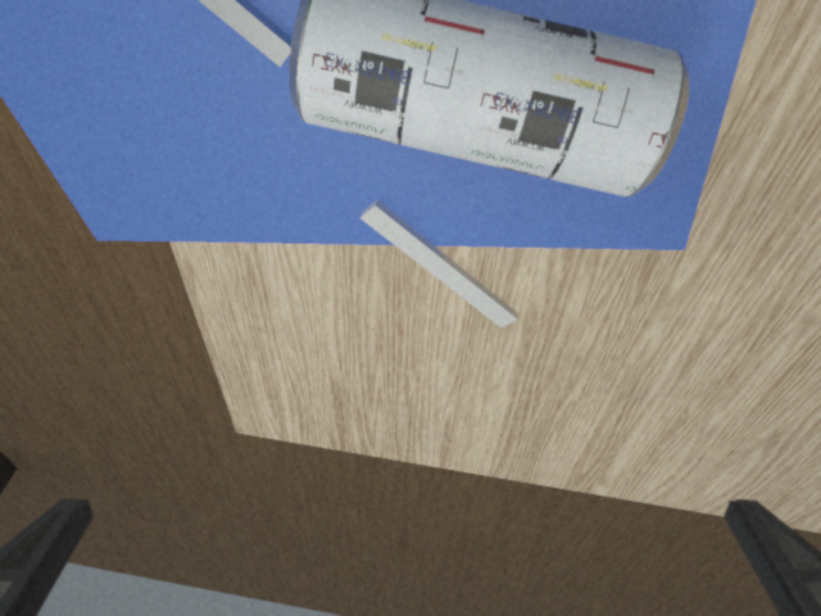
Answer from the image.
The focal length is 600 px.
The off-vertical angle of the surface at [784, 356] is 90 deg.
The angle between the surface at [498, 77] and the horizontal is 36 deg.
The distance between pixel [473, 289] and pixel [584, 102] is 149 mm.
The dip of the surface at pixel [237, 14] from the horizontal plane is 1 deg.
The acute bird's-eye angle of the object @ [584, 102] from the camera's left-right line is 9 deg.
